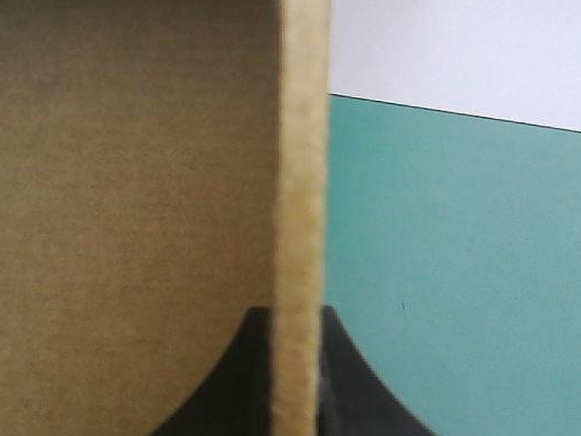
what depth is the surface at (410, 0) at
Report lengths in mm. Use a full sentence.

The surface at (410, 0) sits 586 mm from the camera.

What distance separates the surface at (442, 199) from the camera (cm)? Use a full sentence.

In camera coordinates, the surface at (442, 199) has a depth of 52.1 cm.

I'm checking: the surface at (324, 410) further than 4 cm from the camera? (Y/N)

Y

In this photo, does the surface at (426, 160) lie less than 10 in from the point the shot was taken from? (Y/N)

N

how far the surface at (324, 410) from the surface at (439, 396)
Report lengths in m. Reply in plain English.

Straight-line distance, the surface at (324, 410) to the surface at (439, 396): 0.399 m.

